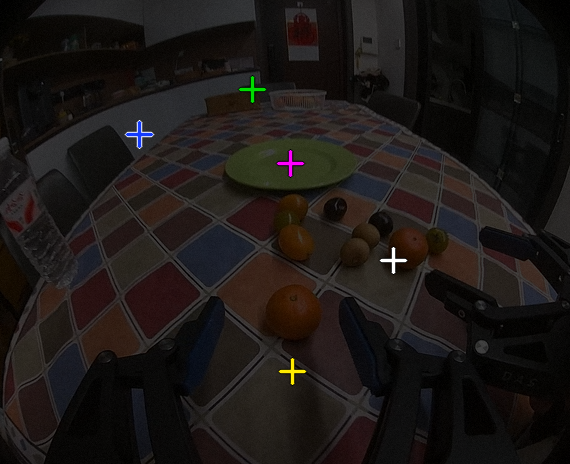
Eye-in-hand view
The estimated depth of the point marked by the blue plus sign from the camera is 1230 millimeters.
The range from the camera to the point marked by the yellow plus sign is 136 millimeters.
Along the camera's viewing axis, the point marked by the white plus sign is 199 millimeters out.
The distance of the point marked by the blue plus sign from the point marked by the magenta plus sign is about 1437 millimeters.
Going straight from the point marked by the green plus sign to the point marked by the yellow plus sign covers 1484 millimeters.
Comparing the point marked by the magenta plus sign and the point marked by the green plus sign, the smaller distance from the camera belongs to the point marked by the magenta plus sign.
